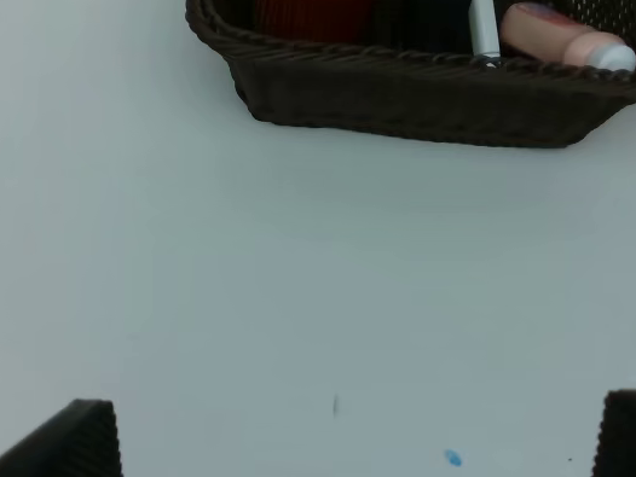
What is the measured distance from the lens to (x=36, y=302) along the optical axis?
42.3 centimetres

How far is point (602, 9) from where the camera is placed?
0.509 m

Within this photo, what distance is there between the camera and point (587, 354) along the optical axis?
1.438 ft

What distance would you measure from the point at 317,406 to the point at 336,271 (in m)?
0.084

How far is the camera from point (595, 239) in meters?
0.475

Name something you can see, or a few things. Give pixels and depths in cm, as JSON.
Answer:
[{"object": "dark basket", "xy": [429, 97], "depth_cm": 43.7}]

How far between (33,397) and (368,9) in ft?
0.956

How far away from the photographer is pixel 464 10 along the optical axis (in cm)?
42.4

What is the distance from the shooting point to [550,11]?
487mm

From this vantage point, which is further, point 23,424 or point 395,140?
point 395,140

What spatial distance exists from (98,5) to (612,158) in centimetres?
37.4

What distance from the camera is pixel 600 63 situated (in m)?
0.423

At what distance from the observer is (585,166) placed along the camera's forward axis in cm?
50.1

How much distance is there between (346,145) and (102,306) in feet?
0.610

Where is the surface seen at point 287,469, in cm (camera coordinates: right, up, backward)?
(-1.6, -12.3, -39.3)

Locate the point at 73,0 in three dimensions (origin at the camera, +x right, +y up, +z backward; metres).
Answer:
(-0.171, 0.167, -0.524)

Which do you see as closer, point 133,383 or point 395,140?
point 133,383

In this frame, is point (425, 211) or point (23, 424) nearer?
point (23, 424)
